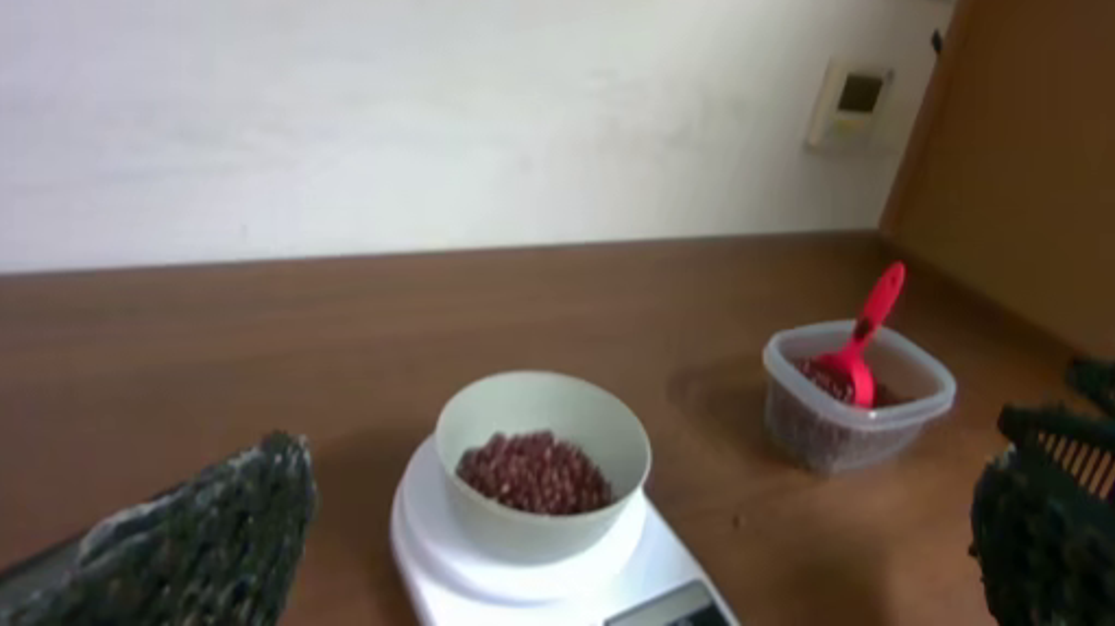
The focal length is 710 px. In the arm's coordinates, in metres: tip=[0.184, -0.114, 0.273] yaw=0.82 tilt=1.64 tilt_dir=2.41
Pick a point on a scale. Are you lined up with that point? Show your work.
Scale: at (633, 583)
Going straight down, the gripper lands: below the image
Offset right in the image ≈ 0.049 m
Offset up in the image ≈ 0.218 m
Image right, in the arm's axes = (cos(yaw), sin(yaw)) = (cos(0.82), sin(0.82)) = (0.682, 0.731)
Image up, in the arm's axes = (-sin(yaw), cos(yaw)) = (-0.731, 0.682)
Move = offset right * image right + offset up * image up = 0.049 * (0.682, 0.731) + 0.218 * (-0.731, 0.682) = (-0.126, 0.184) m
New position = tip + move = (0.184, -0.114) + (-0.126, 0.184) = (0.058, 0.070) m
Distance to move = sqrt((-0.126)^2 + 0.184^2) = 0.223 m
Lined up (within 0.02 m)? 0.223 >= 0.02, so no
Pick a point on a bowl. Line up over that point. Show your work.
Bowl: at (516, 404)
Going straight down, the gripper lands: below the image
Offset right in the image ≈ -0.039 m
Offset up in the image ≈ 0.293 m
Image right, in the arm's axes = (cos(yaw), sin(yaw)) = (cos(0.82), sin(0.82)) = (0.682, 0.731)
Image up, in the arm's axes = (-sin(yaw), cos(yaw)) = (-0.731, 0.682)
Move = offset right * image right + offset up * image up = -0.039 * (0.682, 0.731) + 0.293 * (-0.731, 0.682) = (-0.241, 0.171) m
New position = tip + move = (0.184, -0.114) + (-0.241, 0.171) = (-0.057, 0.057) m
Distance to move = sqrt((-0.241)^2 + 0.171^2) = 0.296 m
Lined up before the move (within 0.02 m)? 0.296 >= 0.02, so no
